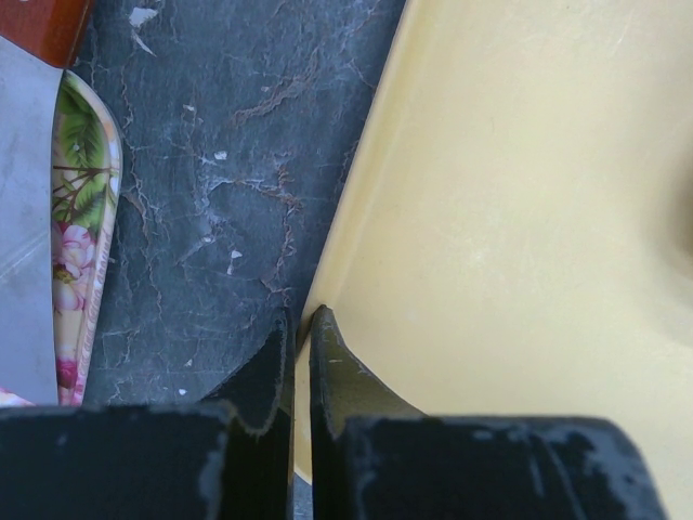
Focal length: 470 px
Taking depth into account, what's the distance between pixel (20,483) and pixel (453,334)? 5.4 inches.
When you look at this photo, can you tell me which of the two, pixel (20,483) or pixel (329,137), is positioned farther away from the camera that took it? Pixel (329,137).
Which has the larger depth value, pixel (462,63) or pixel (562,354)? Pixel (562,354).
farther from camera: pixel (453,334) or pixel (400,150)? Pixel (453,334).
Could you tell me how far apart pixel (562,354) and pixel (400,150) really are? 3.3 inches.
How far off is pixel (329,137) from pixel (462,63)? 1.6 inches.
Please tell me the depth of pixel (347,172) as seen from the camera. 5.4 inches.
